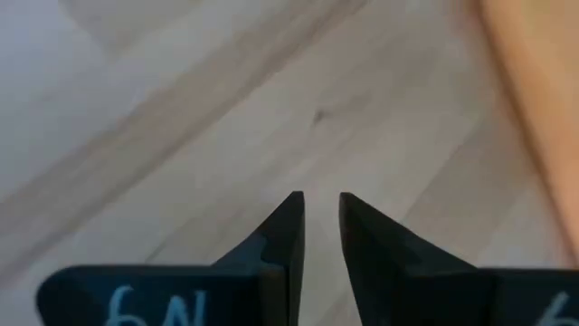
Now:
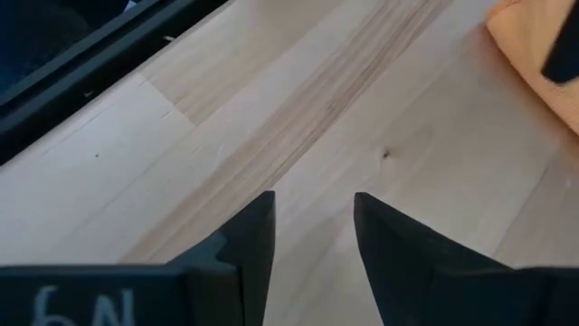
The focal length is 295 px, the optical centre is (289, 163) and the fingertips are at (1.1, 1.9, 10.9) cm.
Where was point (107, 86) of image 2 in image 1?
out of view
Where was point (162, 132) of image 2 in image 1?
[69, 58]
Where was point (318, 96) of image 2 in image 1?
[255, 48]
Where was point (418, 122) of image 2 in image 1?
[355, 88]
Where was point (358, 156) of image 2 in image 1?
[293, 115]
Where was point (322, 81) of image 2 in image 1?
[261, 32]
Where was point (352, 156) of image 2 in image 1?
[285, 114]
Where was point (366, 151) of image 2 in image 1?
[301, 112]
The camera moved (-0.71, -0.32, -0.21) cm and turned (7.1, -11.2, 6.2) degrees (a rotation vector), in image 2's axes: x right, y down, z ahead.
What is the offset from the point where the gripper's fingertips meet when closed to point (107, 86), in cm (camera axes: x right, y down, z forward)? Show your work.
Same point in image 1: out of view, so can't triangulate
Estimated depth ≈ 14.8 cm
Right of the camera ≈ -9.3 cm
Down from the camera ≈ -3.9 cm
From the fingertips = (right, down, depth) − fingertips = (-9.3, -3.9, 14.8) − (1.1, 1.9, 10.9) = (-10.4, -5.8, 3.9) cm
If I closed now, would that point be between the fingertips? no
